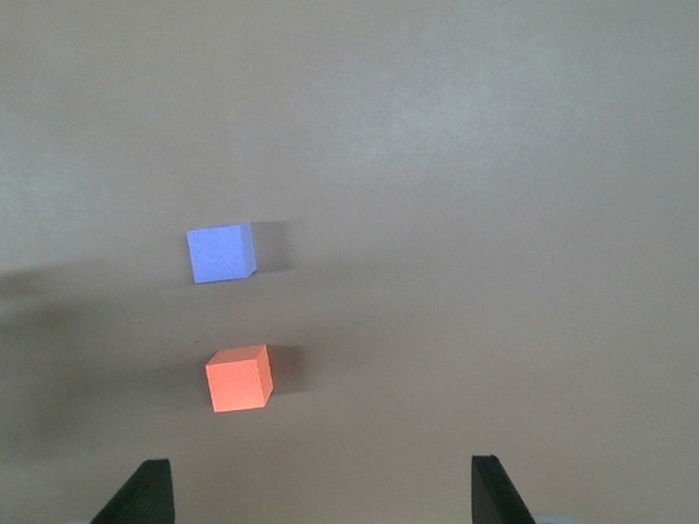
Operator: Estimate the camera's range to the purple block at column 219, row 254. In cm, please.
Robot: 56.8 cm
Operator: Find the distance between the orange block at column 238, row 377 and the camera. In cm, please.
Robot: 59.4 cm
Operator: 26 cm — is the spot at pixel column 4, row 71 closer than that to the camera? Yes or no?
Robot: No
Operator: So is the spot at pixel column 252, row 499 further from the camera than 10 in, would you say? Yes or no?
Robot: Yes
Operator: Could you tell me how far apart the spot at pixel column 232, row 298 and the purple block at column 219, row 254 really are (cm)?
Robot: 9.1 cm
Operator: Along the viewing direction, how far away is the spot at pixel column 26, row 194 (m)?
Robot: 0.628 m
